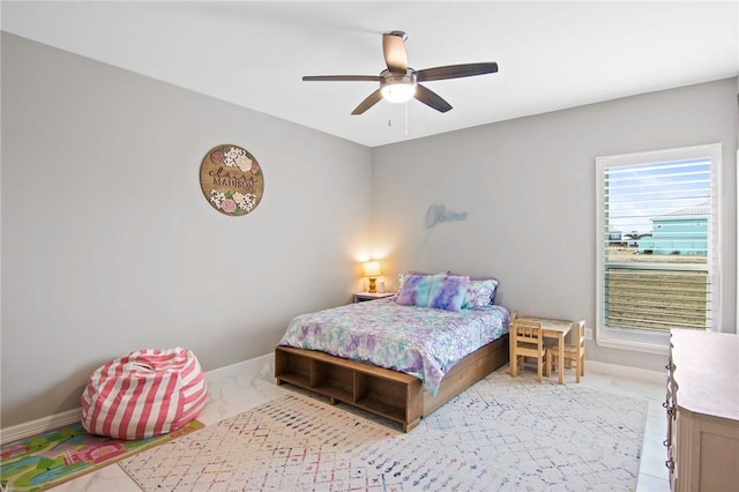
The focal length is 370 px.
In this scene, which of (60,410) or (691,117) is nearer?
(60,410)

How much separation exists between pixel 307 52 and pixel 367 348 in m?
2.26

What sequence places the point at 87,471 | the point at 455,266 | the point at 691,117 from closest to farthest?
the point at 87,471 → the point at 691,117 → the point at 455,266

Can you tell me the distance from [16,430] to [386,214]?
4.19 m

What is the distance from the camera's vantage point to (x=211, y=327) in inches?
143

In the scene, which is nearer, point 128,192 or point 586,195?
point 128,192

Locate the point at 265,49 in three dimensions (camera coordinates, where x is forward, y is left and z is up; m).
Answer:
(2.71, 0.75, 1.42)

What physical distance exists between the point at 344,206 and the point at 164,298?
8.28ft

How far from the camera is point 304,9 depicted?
2.25 meters

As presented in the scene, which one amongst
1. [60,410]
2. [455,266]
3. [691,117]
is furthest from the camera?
[455,266]

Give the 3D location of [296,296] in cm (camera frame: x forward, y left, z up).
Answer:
(444, 87, -59)

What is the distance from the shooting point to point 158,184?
3.24m

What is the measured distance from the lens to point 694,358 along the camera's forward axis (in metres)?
1.68

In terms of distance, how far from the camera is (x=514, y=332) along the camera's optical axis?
11.8 ft

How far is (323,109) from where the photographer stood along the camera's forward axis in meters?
3.91

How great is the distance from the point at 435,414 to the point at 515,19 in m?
2.77

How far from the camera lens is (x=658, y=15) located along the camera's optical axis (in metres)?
2.29

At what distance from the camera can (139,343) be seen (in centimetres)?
312

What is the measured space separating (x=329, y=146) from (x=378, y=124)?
0.77 meters

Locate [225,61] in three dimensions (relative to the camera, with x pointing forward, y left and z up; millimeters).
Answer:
(2904, 1114, 1427)

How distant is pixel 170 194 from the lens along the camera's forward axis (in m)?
3.32

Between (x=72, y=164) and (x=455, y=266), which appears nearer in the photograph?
(x=72, y=164)

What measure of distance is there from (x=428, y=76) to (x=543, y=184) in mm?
2183
